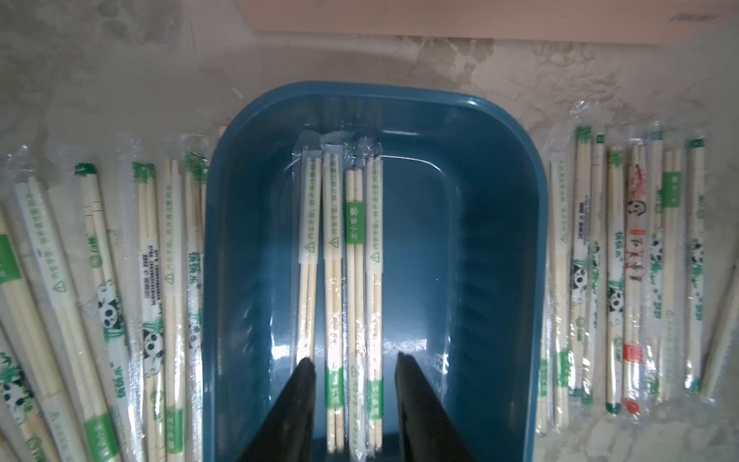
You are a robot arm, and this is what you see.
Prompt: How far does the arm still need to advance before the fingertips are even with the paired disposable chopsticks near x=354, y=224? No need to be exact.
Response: The approach depth from the fingertips to the paired disposable chopsticks near x=354, y=224 is about 9 centimetres.

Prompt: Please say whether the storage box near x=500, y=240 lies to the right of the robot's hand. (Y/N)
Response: Y

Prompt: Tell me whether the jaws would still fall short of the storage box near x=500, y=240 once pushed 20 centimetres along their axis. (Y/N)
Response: N

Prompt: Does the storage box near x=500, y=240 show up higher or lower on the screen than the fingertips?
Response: The storage box near x=500, y=240 is higher in the image.

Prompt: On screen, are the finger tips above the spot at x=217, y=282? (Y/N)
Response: N.

